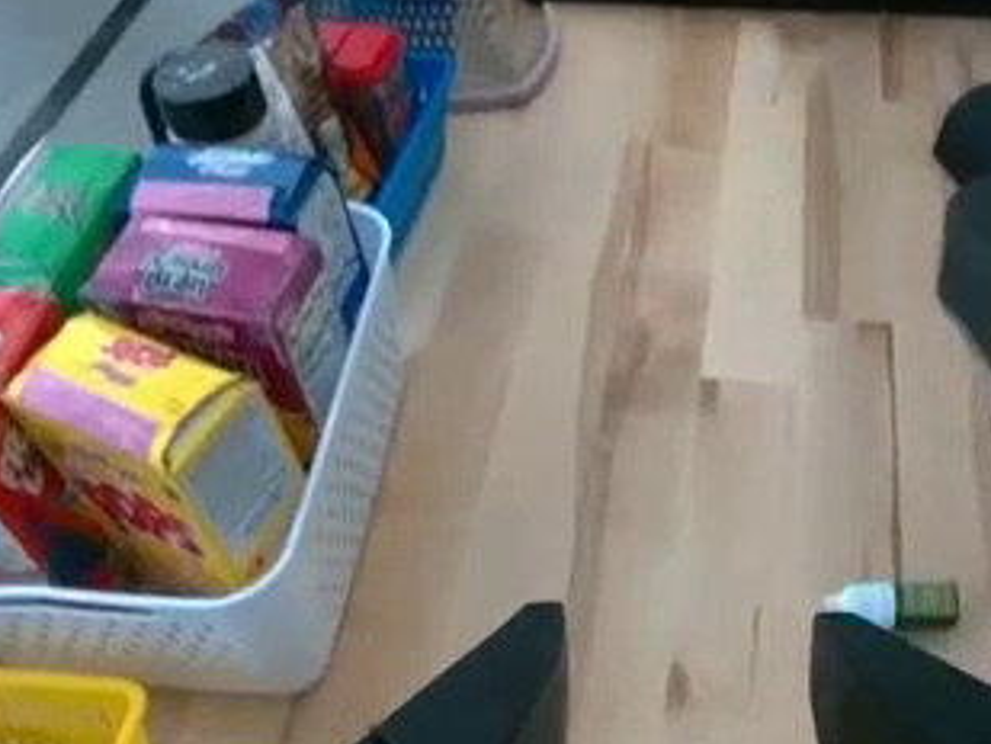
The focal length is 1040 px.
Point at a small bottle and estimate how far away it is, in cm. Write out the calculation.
Location: (931, 607)
Opposite edges: (825, 604), (957, 604)
Apparent span = 957 − 825 = 132 px
True span ≈ 4.8 cm
Distance from the camera = focal length × true span / apparent span = 1040 × 4.8 / 132 = 37.8 cm
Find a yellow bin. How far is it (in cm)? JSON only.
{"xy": [49, 719], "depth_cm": 34.5}
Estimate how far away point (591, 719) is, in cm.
38.0
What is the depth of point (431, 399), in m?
0.478
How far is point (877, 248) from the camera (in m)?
0.525
